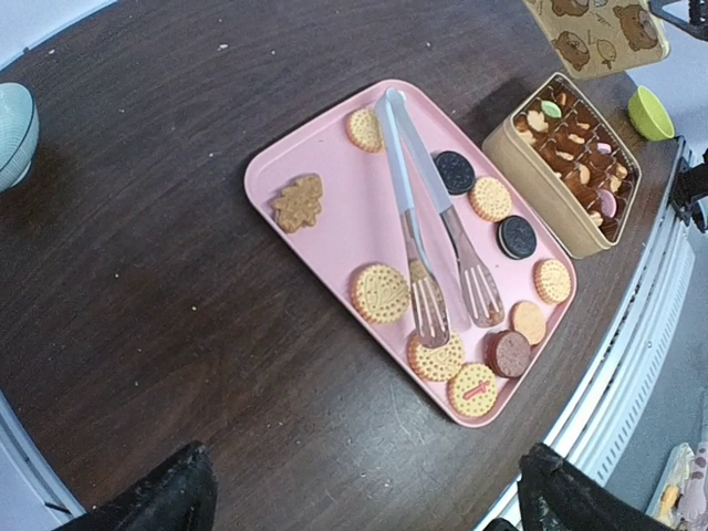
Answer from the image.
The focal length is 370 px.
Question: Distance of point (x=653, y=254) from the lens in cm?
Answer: 45.2

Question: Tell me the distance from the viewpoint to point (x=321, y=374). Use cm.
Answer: 28.2

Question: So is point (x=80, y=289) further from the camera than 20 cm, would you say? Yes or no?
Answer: yes

